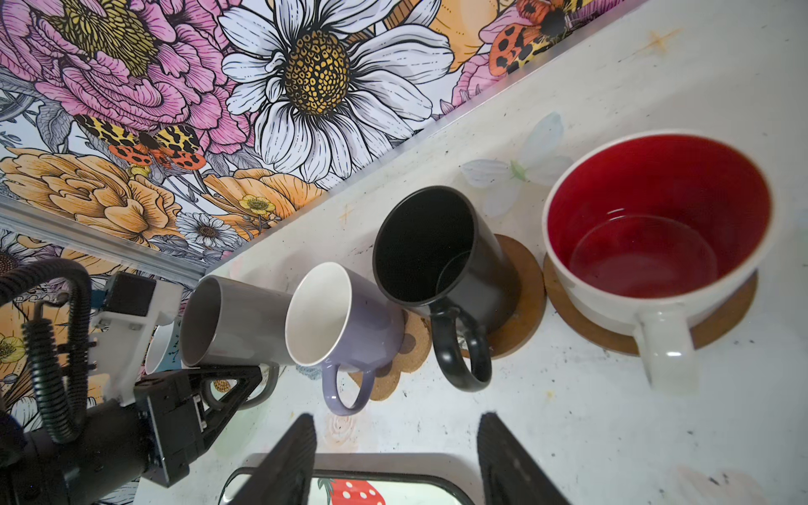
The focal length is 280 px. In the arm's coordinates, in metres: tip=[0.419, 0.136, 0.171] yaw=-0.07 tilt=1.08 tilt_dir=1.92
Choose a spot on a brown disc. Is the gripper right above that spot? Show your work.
Brown disc: at (526, 297)
Going straight down, the gripper lands at: (521, 423)
Offset right in the image ≈ 0.023 m
Offset up in the image ≈ 0.084 m
Image right, in the arm's axes = (cos(yaw), sin(yaw)) = (cos(-0.07), sin(-0.07)) = (0.998, -0.070)
Image up, in the arm's axes = (-sin(yaw), cos(yaw)) = (0.070, 0.998)
Move = offset right · image right + offset up · image up = 0.023 · (0.998, -0.070) + 0.084 · (0.070, 0.998) = (0.029, 0.082) m
Target = tip + move = (0.419, 0.136) + (0.029, 0.082) = (0.448, 0.218) m
Distance to move = √(0.029² + 0.082²) = 0.087 m
Lined up (within 0.02 m)? 0.087 ≥ 0.02, so no
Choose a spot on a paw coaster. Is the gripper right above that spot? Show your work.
Paw coaster: at (415, 345)
Going straight down, the gripper lands at: (521, 423)
Offset right in the image ≈ -0.088 m
Offset up in the image ≈ 0.064 m
Image right, in the arm's axes = (cos(yaw), sin(yaw)) = (cos(-0.07), sin(-0.07)) = (0.998, -0.070)
Image up, in the arm's axes = (-sin(yaw), cos(yaw)) = (0.070, 0.998)
Move = offset right · image right + offset up · image up = -0.088 · (0.998, -0.070) + 0.064 · (0.070, 0.998) = (-0.083, 0.070) m
Target = tip + move = (0.419, 0.136) + (-0.083, 0.070) = (0.336, 0.206) m
Distance to move = √((-0.083)² + 0.070²) = 0.109 m
Lined up (within 0.02 m)? 0.109 ≥ 0.02, so no
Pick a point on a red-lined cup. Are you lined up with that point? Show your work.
Red-lined cup: at (655, 227)
Going straight down, the gripper lands at: (521, 423)
Offset right in the image ≈ 0.110 m
Offset up in the image ≈ 0.105 m
Image right, in the arm's axes = (cos(yaw), sin(yaw)) = (cos(-0.07), sin(-0.07)) = (0.998, -0.070)
Image up, in the arm's axes = (-sin(yaw), cos(yaw)) = (0.070, 0.998)
Move = offset right · image right + offset up · image up = 0.110 · (0.998, -0.070) + 0.105 · (0.070, 0.998) = (0.117, 0.097) m
Target = tip + move = (0.419, 0.136) + (0.117, 0.097) = (0.536, 0.233) m
Distance to move = √(0.117² + 0.097²) = 0.152 m
Lined up (within 0.02 m)? 0.152 ≥ 0.02, so no
